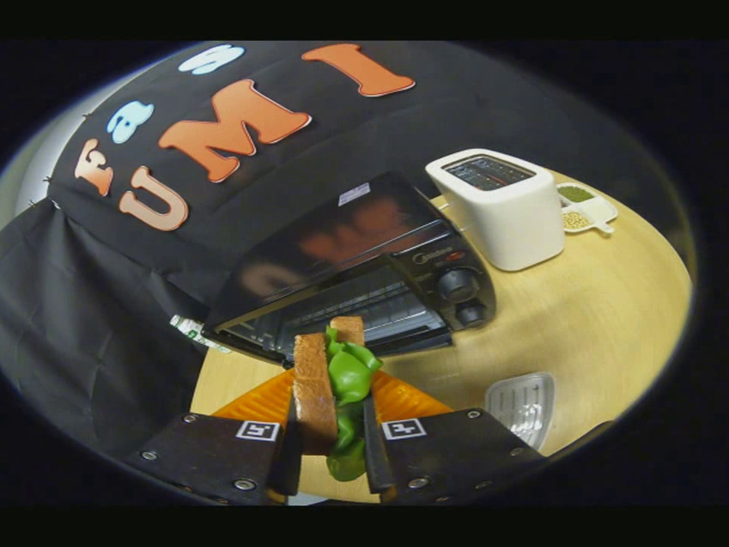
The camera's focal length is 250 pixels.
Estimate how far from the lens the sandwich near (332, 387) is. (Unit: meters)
0.100
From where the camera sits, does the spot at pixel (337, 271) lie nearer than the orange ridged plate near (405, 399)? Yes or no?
no
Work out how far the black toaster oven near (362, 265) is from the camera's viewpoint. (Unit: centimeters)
20.0
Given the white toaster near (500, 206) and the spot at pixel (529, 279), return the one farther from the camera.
spot at pixel (529, 279)
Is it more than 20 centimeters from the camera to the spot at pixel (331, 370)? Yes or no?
no
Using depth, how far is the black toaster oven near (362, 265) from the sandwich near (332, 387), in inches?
4.7
